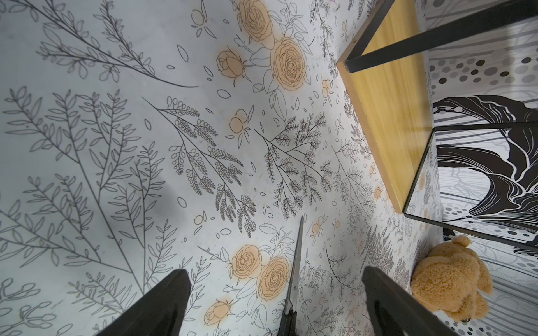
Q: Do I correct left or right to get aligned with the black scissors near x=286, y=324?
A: The answer is right.
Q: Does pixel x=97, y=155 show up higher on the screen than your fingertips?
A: Yes.
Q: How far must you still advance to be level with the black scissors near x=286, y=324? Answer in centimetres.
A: Looks like 4.3 centimetres.
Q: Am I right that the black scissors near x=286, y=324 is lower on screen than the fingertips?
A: Yes.
